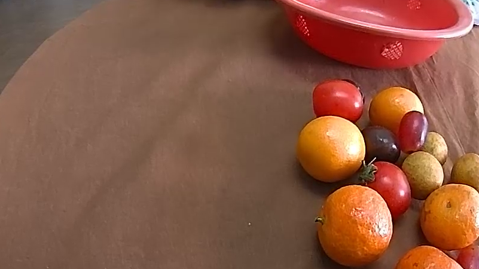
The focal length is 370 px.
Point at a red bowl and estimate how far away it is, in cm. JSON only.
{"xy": [366, 13], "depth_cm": 36.6}
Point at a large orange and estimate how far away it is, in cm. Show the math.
Pixel: (353, 221)
Endpoints: (348, 185), (360, 265)
Apparent span = √((360 - 348)² + (265 - 185)²) = 81 px
True span ≈ 3.9 cm
Distance from the camera = focal length × true span / apparent span = 370 × 3.9 / 81 = 17.8 cm
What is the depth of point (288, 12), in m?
0.290
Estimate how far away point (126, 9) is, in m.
0.381
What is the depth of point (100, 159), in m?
0.230
